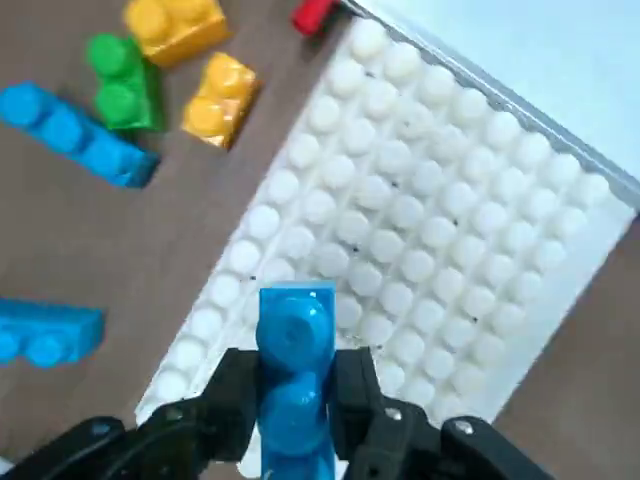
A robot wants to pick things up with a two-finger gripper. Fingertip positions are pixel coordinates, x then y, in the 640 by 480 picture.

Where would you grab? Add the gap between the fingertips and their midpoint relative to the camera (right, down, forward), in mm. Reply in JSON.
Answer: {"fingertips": [[191, 89], [254, 121]], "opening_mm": 52, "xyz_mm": [-77, -107, 297]}

